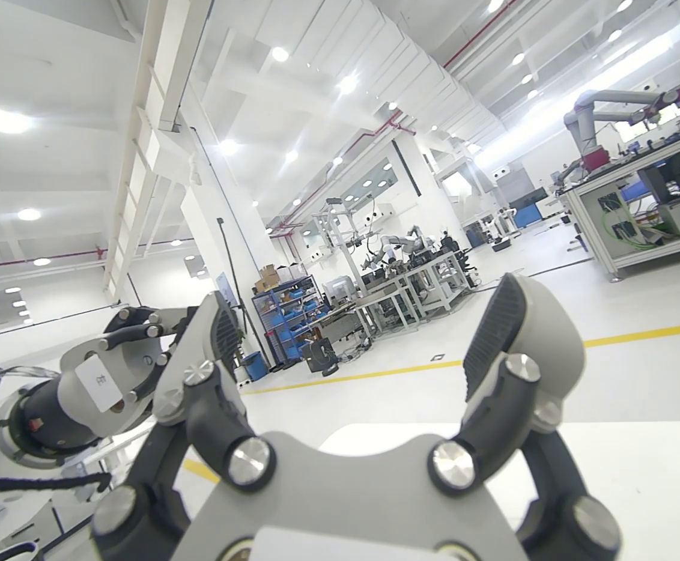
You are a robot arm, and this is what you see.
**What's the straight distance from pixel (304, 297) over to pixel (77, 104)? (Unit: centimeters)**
377.2 centimeters

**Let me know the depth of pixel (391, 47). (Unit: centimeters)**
339.9 centimeters

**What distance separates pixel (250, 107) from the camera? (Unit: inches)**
152.7 inches

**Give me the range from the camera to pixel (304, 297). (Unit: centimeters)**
487.8 centimeters

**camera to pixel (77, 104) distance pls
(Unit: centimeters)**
325.2 centimeters

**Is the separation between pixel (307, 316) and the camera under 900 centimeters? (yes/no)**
Yes

